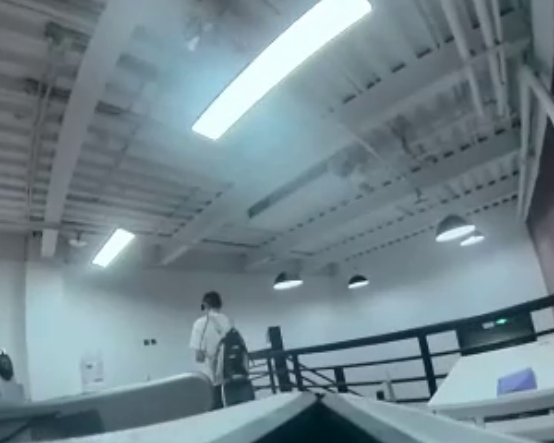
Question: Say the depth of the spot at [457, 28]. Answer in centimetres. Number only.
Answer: 129.1

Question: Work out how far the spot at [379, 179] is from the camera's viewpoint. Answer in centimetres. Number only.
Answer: 382.6

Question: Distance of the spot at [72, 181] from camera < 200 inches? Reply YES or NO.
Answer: YES

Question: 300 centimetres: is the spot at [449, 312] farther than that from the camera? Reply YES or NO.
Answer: YES

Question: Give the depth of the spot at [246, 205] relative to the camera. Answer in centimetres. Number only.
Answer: 333.2

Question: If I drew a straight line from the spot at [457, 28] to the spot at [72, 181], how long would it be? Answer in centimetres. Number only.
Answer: 360.8

